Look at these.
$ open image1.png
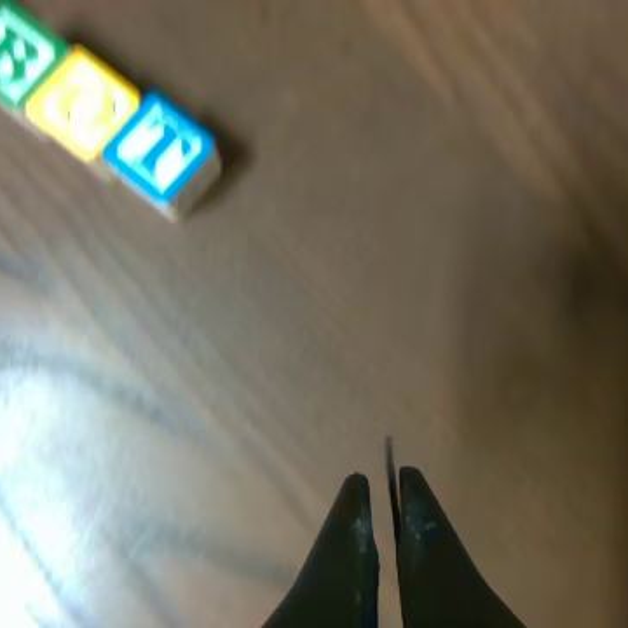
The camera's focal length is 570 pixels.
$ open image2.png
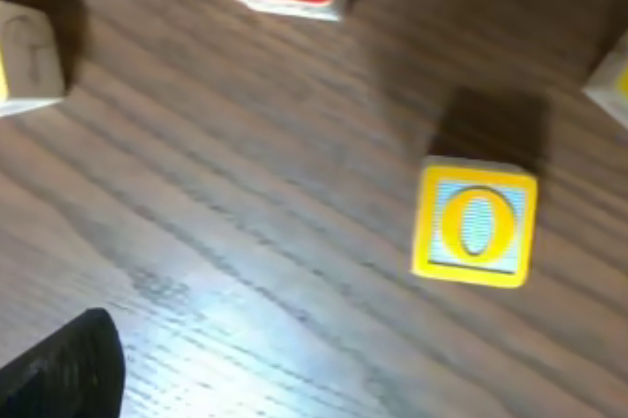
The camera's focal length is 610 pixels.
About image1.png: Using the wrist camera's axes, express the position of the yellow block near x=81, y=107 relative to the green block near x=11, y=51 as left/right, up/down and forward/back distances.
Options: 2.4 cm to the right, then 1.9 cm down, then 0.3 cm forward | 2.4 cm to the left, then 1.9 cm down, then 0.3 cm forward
2.4 cm to the right, then 1.9 cm down, then 0.3 cm forward
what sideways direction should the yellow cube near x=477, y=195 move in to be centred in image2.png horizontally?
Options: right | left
left
